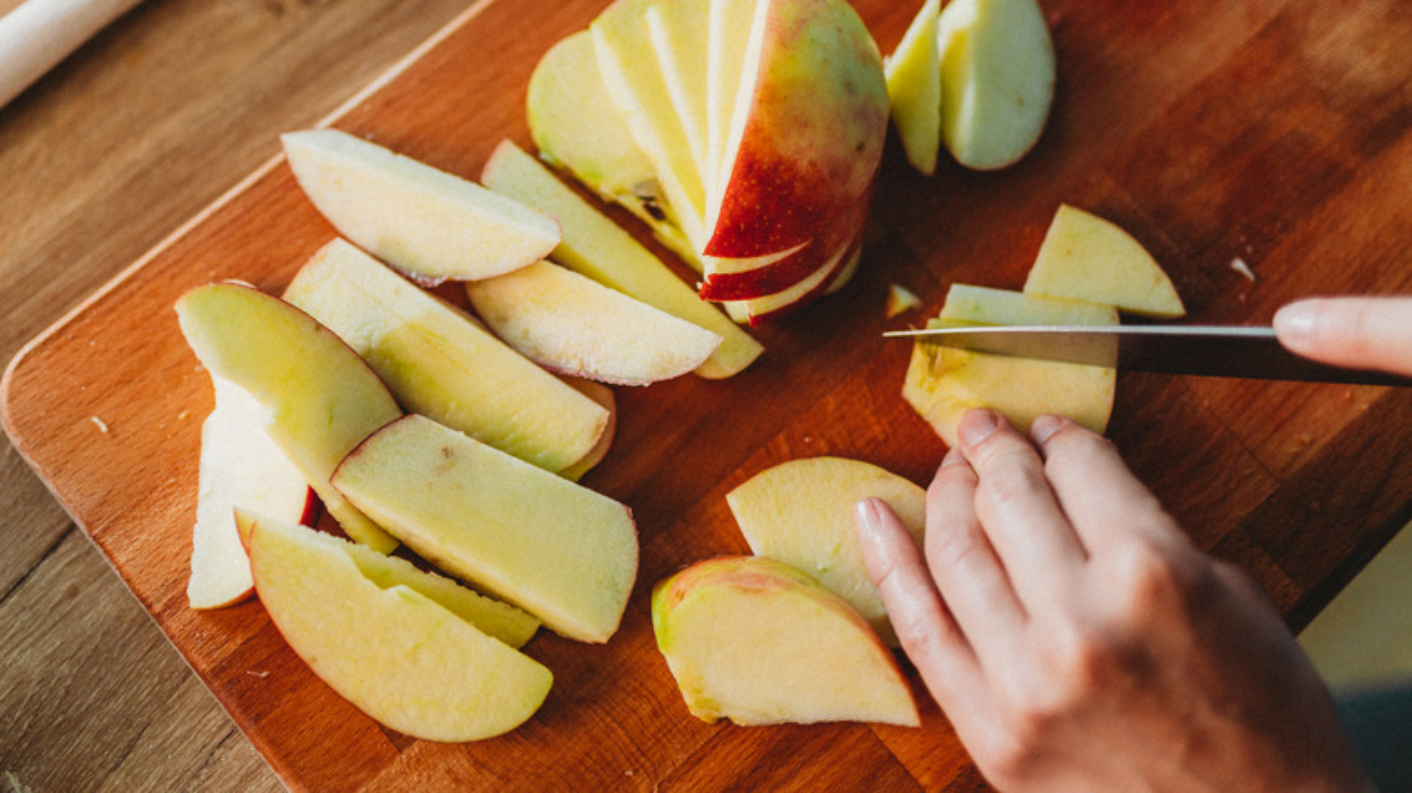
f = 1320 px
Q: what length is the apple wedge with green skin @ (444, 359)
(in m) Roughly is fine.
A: 0.07m
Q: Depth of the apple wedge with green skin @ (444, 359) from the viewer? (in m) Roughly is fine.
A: 0.27m
